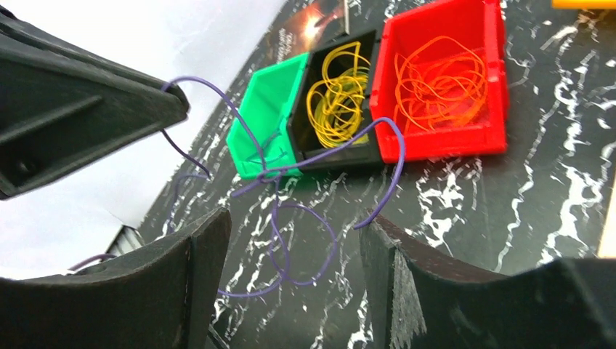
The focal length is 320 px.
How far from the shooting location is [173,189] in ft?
2.261

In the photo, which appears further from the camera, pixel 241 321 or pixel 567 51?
pixel 241 321

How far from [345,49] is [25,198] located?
0.661 metres

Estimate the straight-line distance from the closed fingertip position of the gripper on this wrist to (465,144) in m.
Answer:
0.225

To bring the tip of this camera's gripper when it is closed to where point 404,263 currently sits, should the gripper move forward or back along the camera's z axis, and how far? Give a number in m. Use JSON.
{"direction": "back", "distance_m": 0.069}

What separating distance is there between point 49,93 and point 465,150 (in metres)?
0.311

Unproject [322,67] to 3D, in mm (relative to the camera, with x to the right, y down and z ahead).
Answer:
(21, -159, 455)

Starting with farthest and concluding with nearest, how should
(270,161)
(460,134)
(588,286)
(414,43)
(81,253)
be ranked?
(81,253) > (270,161) > (414,43) > (460,134) > (588,286)

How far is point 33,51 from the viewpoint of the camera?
0.125 m

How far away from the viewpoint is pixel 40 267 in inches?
25.33

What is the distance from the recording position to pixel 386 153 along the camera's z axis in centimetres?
34.4

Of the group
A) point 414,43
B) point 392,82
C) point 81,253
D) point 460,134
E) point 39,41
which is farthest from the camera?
point 81,253

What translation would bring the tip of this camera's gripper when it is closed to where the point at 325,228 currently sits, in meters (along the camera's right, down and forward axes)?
(0.029, 0.046, 0.246)

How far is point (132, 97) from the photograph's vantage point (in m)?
0.143

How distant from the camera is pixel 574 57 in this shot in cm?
31.5

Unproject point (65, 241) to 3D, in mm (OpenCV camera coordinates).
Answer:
(-518, 135, 664)

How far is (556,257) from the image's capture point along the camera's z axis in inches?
9.75

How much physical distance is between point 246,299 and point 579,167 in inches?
15.21

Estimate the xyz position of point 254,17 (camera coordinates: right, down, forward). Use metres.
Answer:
(-0.142, -0.421, 0.821)

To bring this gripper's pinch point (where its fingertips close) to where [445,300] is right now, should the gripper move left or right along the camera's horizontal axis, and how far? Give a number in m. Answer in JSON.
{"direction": "right", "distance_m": 0.033}

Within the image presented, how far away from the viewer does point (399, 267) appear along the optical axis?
0.278ft

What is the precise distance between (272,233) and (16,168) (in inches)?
12.97

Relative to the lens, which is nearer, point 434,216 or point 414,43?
point 434,216

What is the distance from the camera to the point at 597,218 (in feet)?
0.802

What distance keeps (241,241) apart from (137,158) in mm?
405

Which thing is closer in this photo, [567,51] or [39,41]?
[39,41]

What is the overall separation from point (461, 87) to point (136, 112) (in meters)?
0.352
